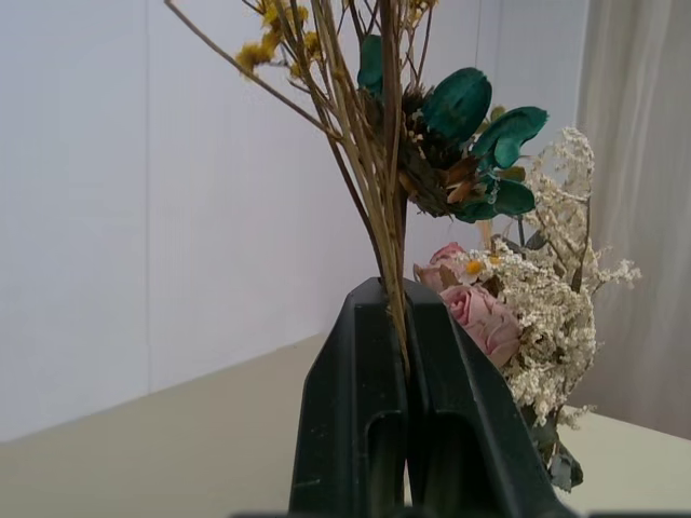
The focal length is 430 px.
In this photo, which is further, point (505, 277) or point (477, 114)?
point (505, 277)

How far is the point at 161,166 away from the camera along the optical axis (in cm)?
58.4

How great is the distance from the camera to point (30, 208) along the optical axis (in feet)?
1.534

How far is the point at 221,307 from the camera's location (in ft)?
2.277

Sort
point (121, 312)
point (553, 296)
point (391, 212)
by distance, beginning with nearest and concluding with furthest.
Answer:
point (391, 212)
point (553, 296)
point (121, 312)

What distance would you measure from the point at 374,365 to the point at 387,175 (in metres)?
0.039

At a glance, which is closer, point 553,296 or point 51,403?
point 553,296

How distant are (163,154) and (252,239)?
0.671ft

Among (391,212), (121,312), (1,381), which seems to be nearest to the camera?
(391,212)

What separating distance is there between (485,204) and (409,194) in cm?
1.6

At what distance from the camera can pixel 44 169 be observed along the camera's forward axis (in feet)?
1.558

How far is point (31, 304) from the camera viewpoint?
1.568 feet

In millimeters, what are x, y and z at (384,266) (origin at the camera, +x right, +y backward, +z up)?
(7, -81, -1)

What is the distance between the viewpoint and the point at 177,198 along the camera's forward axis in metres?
0.610

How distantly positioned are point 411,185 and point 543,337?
12.6 cm

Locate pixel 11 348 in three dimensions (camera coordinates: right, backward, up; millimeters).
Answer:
(-371, -467, -97)

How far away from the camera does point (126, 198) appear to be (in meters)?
0.551

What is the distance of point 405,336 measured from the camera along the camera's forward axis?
7.4 centimetres

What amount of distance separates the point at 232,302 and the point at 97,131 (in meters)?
0.323

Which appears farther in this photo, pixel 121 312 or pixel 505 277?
pixel 121 312

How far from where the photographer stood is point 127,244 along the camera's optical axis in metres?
0.559

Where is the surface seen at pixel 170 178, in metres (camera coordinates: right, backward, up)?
(-0.247, -0.596, 0.116)
